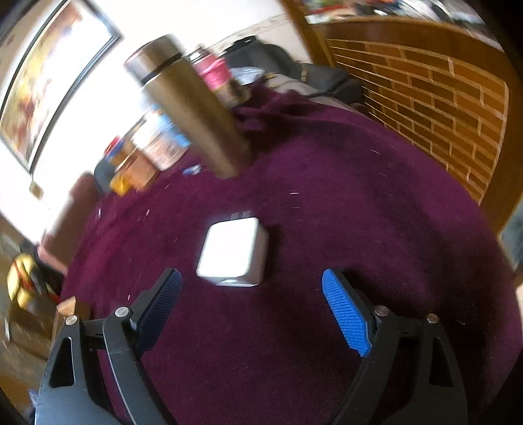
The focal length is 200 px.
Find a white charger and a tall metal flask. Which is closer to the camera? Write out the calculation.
White charger: at (233, 250), depth: about 15.0 cm
Tall metal flask: at (192, 108), depth: about 18.4 cm
Compare the depths: 15.0 < 18.4
Answer: white charger
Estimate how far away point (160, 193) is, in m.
0.35
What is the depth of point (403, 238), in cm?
10.7
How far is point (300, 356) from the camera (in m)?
0.10
